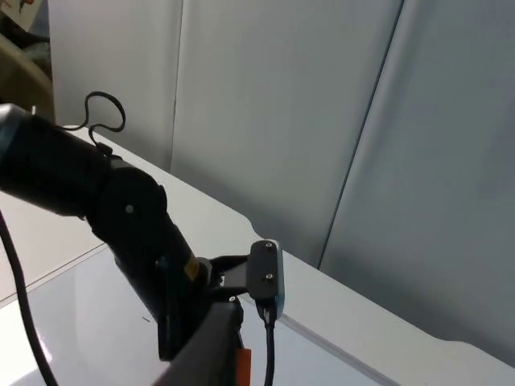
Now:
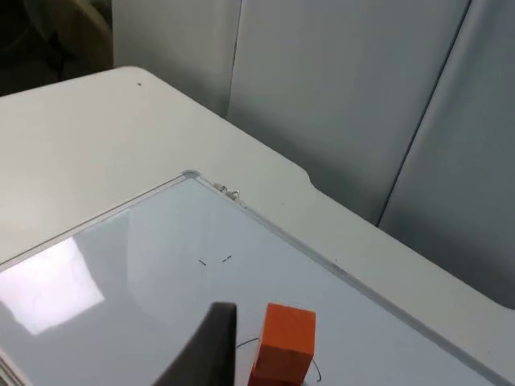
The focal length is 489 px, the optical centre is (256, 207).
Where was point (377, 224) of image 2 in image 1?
[319, 266]
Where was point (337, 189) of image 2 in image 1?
[280, 234]
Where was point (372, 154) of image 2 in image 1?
[308, 200]
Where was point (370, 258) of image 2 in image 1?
[312, 300]
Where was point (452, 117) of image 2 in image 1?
[376, 165]
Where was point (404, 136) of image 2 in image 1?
[335, 183]
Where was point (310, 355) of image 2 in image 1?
out of view
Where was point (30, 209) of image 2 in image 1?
out of view
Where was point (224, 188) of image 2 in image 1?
hidden
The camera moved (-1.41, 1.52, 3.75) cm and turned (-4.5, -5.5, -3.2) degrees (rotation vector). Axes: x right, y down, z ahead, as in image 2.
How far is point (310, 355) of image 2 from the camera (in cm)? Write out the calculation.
Match in image 1: out of view, so can't triangulate
Estimated depth: about 44.2 cm
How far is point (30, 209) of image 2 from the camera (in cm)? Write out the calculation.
Match in image 1: out of view, so can't triangulate
Estimated depth: about 67.8 cm
